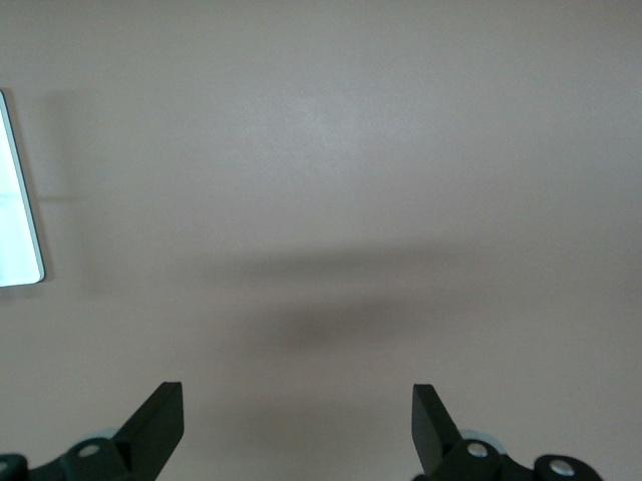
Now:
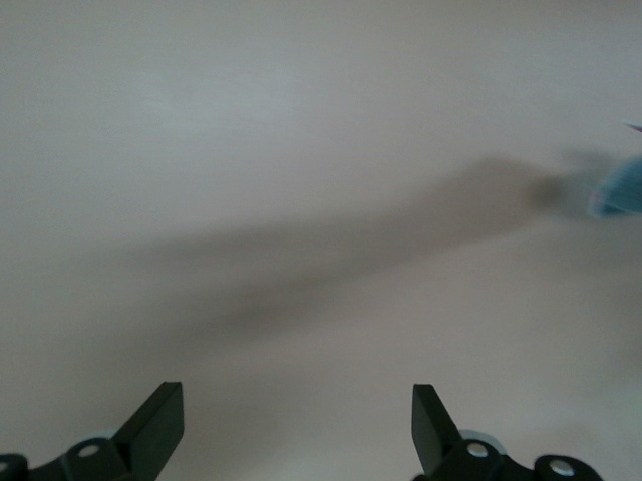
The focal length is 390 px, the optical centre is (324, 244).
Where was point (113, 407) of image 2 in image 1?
[242, 393]
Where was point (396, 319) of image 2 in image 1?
[519, 343]
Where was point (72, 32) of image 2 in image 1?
[246, 64]
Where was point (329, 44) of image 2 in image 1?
[470, 66]
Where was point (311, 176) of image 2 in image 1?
[442, 193]
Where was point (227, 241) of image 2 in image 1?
[357, 250]
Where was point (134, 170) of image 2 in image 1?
[282, 181]
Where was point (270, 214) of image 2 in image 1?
[399, 228]
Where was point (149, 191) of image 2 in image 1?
[293, 200]
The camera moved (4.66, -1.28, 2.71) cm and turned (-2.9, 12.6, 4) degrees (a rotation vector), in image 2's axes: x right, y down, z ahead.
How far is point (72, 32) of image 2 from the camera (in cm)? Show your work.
In image 1: (246, 64)
Lens distortion: small
Without the rotation = (246, 64) rotated by (2.9, -12.6, -4) degrees = (133, 34)
Shift in x = 133 − 72 = 61 px
Pixels from centre = 133 − 324 = -191 px
Depth = (focal length × move right − pixels from centre × move ahead) ÷ shift = (390 × 4.66 − (-191) × 2.71) ÷ 61 = (1817.4 − (-517.61)) ÷ 61 = 2335.01 ÷ 61 = 38.3 cm
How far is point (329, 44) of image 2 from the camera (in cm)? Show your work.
In image 1: (470, 66)
Lens distortion: small
Without the rotation = (470, 66) rotated by (2.9, -12.6, -4) degrees = (368, 45)
Shift in x = 368 − 329 = 39 px
Pixels from centre = 368 − 324 = 44 px
Depth = (focal length × move right − pixels from centre × move ahead) ÷ shift = (390 × 4.66 − 44 × 2.71) ÷ 39 = (1817.4 − 119.24) ÷ 39 = 1698.16 ÷ 39 = 43.5 cm
